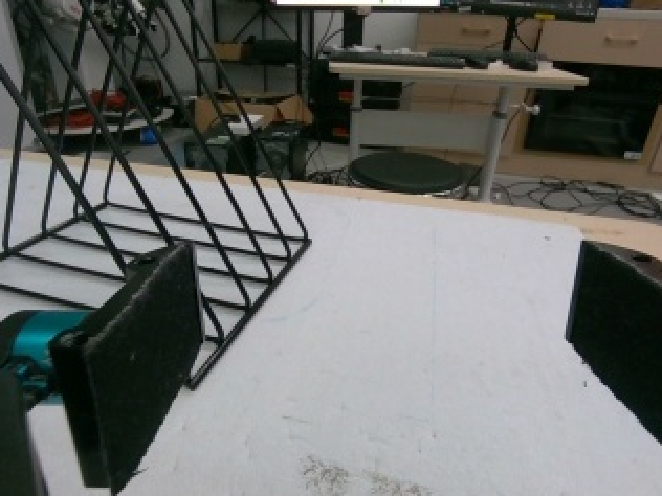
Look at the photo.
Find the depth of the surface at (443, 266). The depth is 0.325 meters.
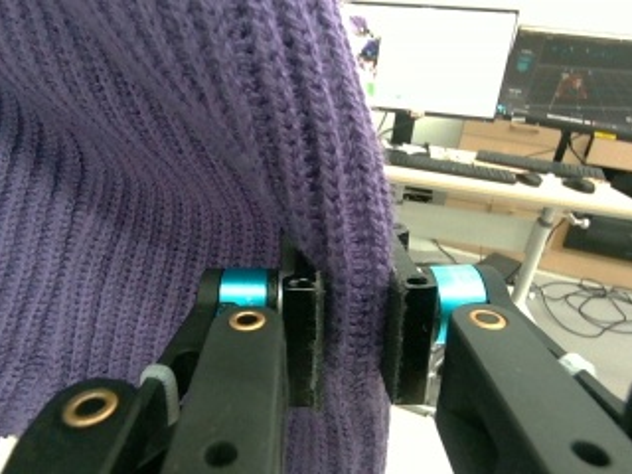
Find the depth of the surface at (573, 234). The depth is 2.331 meters.
